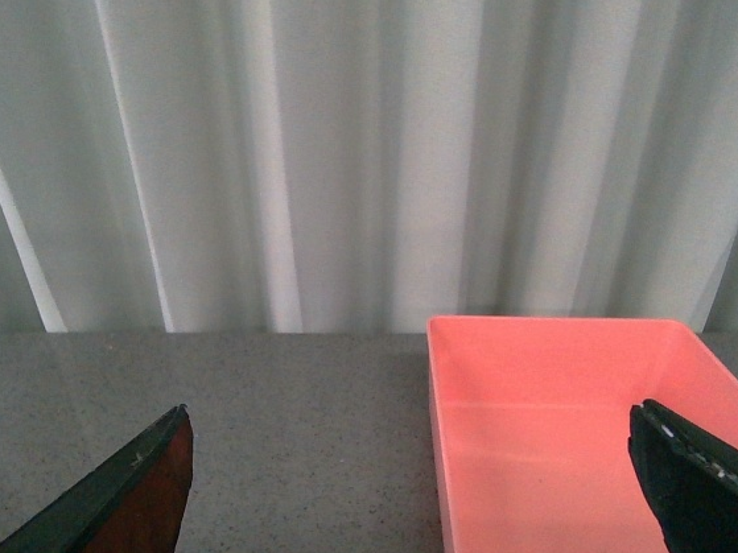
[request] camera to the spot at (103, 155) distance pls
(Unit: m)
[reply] Roughly 0.608 m.
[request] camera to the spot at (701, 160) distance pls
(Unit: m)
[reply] Roughly 0.570 m.
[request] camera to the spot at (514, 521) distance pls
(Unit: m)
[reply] Roughly 0.418 m.
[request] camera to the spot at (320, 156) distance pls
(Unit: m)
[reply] Roughly 0.580 m.
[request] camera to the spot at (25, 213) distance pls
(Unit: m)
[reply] Roughly 0.600 m.
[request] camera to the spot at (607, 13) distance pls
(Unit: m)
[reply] Roughly 0.495 m.
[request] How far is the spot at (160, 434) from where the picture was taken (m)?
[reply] Roughly 0.085 m.
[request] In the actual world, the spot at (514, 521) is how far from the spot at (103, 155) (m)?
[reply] Roughly 0.578 m.
